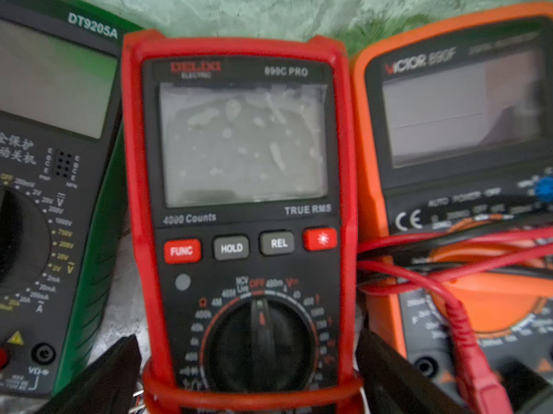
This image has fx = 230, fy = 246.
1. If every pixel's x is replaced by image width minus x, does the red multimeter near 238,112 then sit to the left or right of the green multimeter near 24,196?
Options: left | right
left
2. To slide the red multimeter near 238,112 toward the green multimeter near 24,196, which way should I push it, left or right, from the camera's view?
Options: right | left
left
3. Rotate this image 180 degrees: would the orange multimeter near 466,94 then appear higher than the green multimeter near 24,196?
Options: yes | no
no
